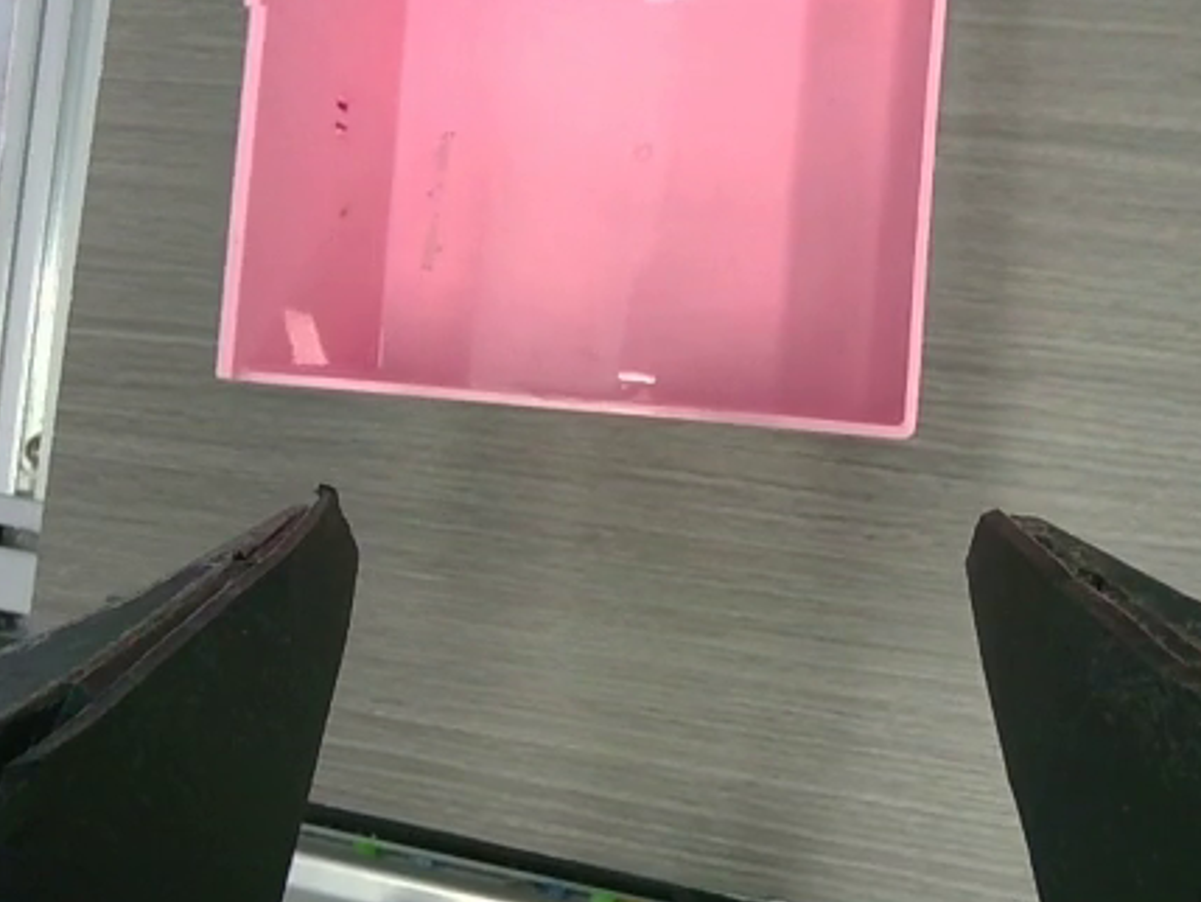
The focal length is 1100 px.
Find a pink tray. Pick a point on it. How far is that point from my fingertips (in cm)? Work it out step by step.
Where the fingertips would meet: at (666, 541), depth ≈ 14.9 cm
Pink tray: at (597, 29), depth ≈ 32.2 cm
Forward = object depth − fingertip depth = 32.2 − 14.9 = 17.3 cm
Right of the fingertips ≈ -2.4 cm
Down from the fingertips ≈ -12.9 cm
Distance = √(forward² + right² + down²) = √(17.3² + (-2.4)² + (-12.9)²) = 21.7 cm
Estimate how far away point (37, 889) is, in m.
0.074
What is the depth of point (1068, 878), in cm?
11.5
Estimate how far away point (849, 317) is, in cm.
30.8
